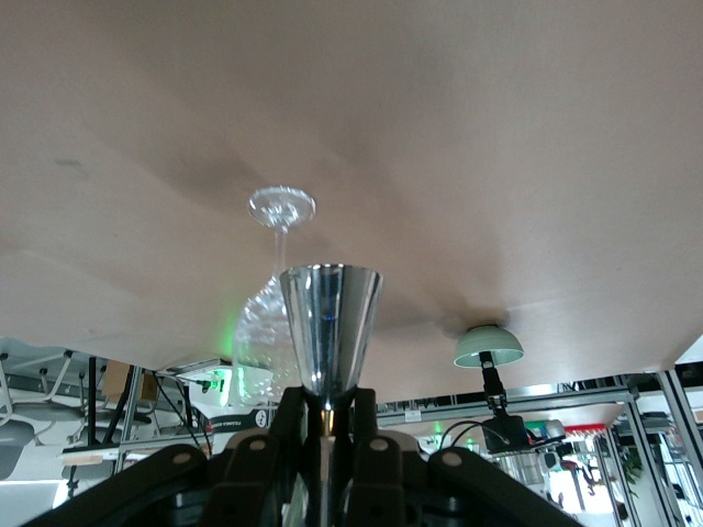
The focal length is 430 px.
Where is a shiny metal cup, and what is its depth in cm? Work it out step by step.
Location: (331, 299)
Edges: (306, 389), (335, 265)
Span in pixels = √((335 − 306)² + (389 − 265)²) = 127 px
Actual span ≈ 4.3 cm
Depth = focal length × actual span ÷ span in pixels = 430 × 4.3 ÷ 127 = 14.6 cm
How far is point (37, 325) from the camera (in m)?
0.695
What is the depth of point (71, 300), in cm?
61.6
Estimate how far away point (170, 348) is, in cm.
85.0
